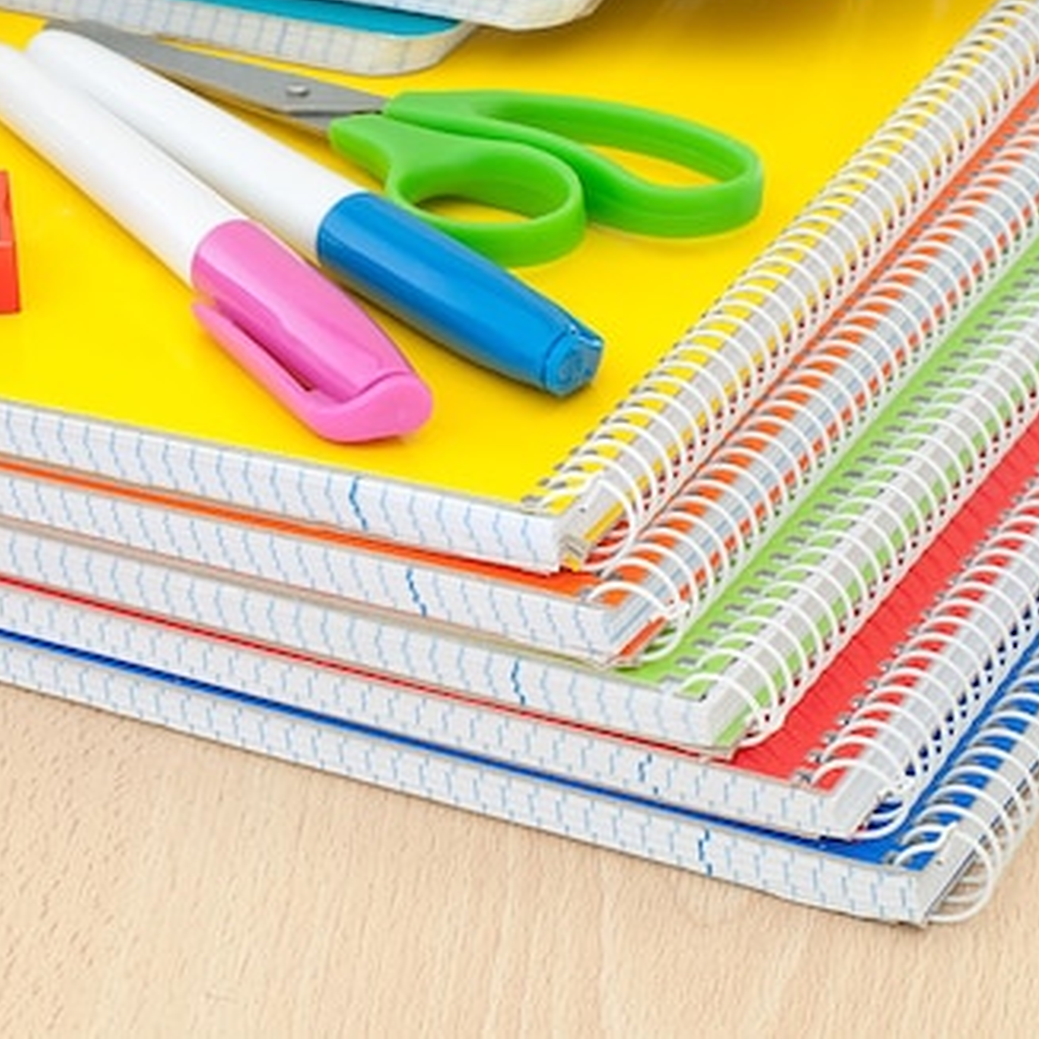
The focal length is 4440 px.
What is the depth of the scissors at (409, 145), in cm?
68.3
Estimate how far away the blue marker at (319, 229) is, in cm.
65.8
